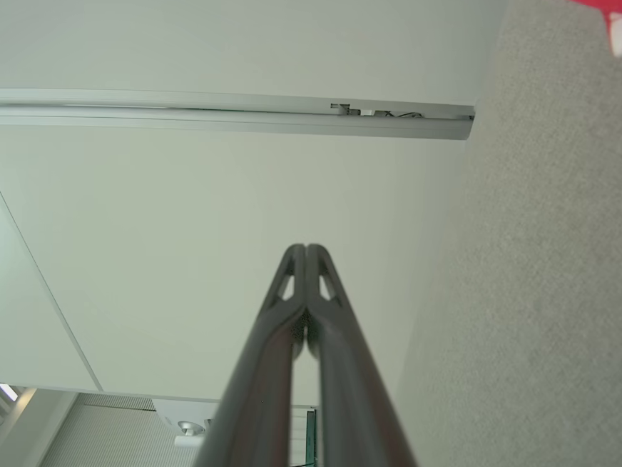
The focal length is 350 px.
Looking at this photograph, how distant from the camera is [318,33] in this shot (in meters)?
0.59

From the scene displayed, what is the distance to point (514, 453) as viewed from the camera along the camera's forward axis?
243 millimetres

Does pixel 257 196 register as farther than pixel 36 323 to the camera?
No

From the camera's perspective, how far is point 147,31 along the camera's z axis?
0.60m

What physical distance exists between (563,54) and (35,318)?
128.7 cm

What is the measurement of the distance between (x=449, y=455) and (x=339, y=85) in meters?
0.57

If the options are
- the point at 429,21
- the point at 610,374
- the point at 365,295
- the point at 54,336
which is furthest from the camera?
the point at 54,336

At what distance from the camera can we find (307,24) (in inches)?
22.86

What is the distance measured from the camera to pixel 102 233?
83.4 centimetres

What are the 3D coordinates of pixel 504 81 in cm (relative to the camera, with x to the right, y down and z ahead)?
(16.2, -12.7, 29.1)

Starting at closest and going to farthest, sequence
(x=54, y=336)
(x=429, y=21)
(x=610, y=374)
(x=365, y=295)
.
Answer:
(x=610, y=374), (x=429, y=21), (x=365, y=295), (x=54, y=336)

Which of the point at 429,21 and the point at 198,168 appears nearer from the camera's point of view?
the point at 429,21

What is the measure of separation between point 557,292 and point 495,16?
0.53 meters

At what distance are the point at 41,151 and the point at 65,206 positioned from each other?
0.13 meters

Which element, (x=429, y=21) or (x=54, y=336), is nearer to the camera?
(x=429, y=21)

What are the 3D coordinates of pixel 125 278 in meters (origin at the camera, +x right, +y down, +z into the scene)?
(-0.483, 0.114, 0.907)

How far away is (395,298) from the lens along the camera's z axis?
0.90 meters

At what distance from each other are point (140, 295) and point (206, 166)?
44.1 centimetres

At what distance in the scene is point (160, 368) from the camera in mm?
1117

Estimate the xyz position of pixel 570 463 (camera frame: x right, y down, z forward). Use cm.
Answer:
(14.5, 12.8, 18.9)

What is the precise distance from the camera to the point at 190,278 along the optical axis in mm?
899

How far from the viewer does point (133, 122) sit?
0.68 metres

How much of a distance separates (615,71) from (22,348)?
146.7cm
